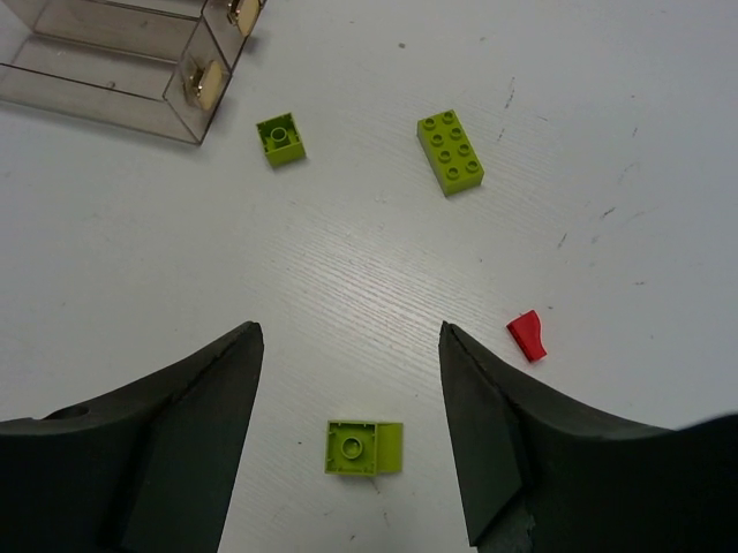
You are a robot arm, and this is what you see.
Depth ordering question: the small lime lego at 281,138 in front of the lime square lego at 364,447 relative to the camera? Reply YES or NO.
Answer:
NO.
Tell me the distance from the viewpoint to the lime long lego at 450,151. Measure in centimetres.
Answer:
Depth: 35.6cm.
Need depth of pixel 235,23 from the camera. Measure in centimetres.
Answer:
The depth is 38.6cm.
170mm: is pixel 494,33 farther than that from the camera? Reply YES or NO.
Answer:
YES.
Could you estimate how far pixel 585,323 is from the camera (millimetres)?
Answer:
Estimated at 330mm.
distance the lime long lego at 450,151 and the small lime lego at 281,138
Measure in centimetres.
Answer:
Estimated: 13.7cm.
